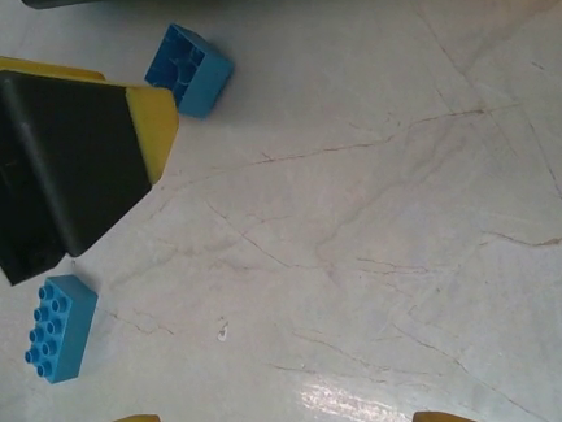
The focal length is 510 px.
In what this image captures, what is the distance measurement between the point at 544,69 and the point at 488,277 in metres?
0.07

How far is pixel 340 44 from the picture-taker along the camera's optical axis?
0.23 m

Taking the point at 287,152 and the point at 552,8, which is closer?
the point at 552,8

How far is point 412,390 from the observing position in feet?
0.67

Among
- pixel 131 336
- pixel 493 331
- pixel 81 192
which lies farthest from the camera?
pixel 131 336

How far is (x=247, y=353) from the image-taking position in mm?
252

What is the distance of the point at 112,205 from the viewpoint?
0.17 meters

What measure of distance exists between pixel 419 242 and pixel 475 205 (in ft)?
0.08

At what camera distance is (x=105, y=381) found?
1.044 ft

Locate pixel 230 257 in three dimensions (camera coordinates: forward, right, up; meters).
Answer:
(0.260, -0.026, -0.024)

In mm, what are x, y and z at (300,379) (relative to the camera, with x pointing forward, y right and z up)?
(234, 9, -79)

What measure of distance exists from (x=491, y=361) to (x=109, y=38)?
0.28 m

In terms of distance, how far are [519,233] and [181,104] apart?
0.526 ft

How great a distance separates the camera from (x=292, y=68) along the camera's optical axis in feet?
0.79

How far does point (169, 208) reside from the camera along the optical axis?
11.25 inches

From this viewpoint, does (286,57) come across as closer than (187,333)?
Yes

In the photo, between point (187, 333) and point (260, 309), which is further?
point (187, 333)

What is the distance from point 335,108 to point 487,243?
8.6 cm

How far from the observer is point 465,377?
7.52 inches

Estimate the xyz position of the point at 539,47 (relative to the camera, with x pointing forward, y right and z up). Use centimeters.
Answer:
(18.1, 8.9, 5.6)

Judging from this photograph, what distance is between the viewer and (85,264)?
1.086ft

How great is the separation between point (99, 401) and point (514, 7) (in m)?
0.31

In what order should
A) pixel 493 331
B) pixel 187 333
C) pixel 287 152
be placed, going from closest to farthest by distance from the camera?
pixel 493 331 < pixel 287 152 < pixel 187 333
